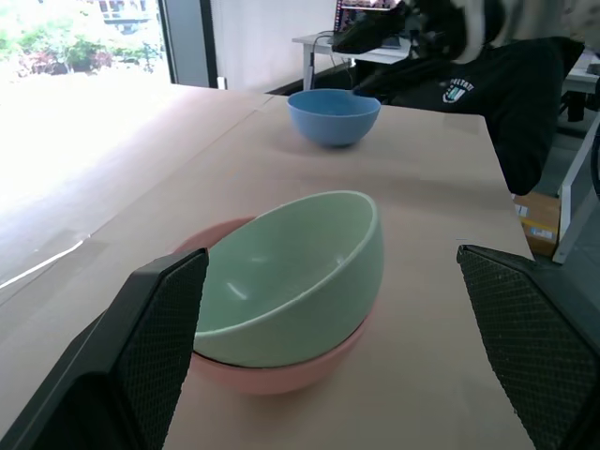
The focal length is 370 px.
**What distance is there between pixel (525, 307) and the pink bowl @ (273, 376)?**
Looks like 127 mm.

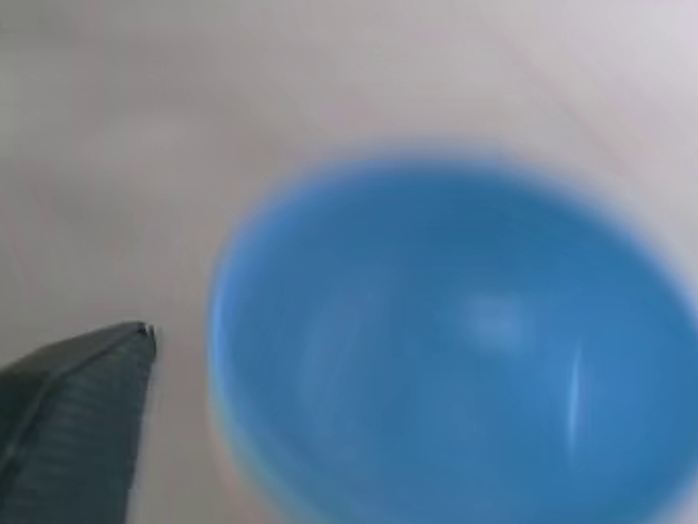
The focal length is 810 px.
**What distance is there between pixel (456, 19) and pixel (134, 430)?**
Looks like 453 mm.

